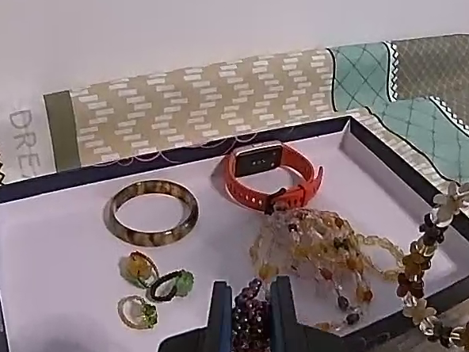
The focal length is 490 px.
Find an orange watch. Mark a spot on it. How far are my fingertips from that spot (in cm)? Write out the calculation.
Where the fingertips would meet: at (245, 301), depth ~ 13.1 cm
Orange watch: at (246, 162), depth ~ 37.0 cm
Ahead = object depth - fingertip depth = 37.0 - 13.1 = 23.9 cm
Right of the fingertips ~ 0.1 cm
Down from the fingertips ~ -4.5 cm
Total distance = sqrt(ahead**2 + right**2 + down**2) = sqrt(23.9**2 + 0.1**2 + (-4.5)**2) = 24.3 cm
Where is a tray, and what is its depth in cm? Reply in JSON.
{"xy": [62, 341], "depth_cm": 24.3}
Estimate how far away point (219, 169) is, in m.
0.370
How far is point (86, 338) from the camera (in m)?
0.247
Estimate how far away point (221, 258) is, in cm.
30.6
